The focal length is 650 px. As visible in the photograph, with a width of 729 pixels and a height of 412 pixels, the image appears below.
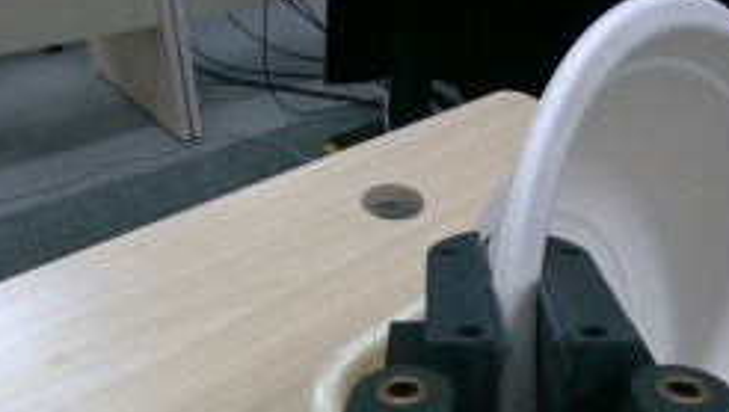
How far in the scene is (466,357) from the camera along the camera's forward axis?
0.076 metres

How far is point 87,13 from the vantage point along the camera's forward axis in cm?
155.8

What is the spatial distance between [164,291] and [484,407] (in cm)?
37.7

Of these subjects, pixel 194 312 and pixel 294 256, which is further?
pixel 294 256

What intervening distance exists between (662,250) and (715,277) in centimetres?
2.0

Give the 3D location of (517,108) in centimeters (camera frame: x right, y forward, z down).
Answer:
(15.9, 65.9, -10.1)

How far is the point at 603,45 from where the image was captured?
0.108 m

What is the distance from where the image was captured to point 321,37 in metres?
2.406

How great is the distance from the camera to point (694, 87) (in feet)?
0.531

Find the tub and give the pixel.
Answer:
(345, 380)

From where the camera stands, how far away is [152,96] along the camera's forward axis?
6.175 feet

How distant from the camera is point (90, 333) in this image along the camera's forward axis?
39.6 centimetres

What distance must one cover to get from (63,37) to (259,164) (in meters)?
0.513

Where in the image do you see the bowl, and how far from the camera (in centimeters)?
[697,232], 17.9 centimeters

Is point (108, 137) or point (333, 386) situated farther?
point (108, 137)

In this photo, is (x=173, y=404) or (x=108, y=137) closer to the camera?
(x=173, y=404)

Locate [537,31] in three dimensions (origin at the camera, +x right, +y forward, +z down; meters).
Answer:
(0.372, 1.361, -0.373)

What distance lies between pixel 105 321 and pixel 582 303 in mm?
374

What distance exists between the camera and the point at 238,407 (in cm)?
35.2
